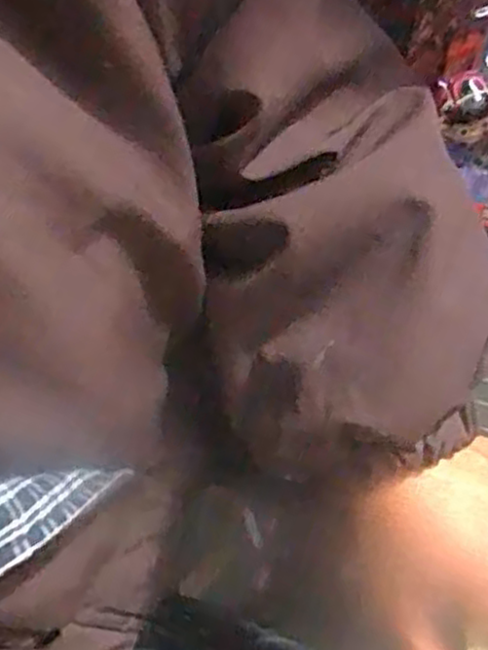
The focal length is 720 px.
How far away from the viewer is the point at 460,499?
29.1cm

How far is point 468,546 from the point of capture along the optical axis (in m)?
0.285

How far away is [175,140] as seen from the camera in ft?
0.720

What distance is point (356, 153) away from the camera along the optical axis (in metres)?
0.280

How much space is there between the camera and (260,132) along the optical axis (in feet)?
0.868

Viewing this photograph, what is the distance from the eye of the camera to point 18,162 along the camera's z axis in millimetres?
173

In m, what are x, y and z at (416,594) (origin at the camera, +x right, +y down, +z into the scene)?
(0.070, 0.104, 0.296)

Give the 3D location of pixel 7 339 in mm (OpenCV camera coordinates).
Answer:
(-57, 2, 186)

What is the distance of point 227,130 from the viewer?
0.853 feet

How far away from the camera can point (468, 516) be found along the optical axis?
0.942 feet

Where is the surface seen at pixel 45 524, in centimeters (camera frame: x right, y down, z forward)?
(-5.1, 5.0, 20.5)

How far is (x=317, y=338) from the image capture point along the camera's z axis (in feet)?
0.959
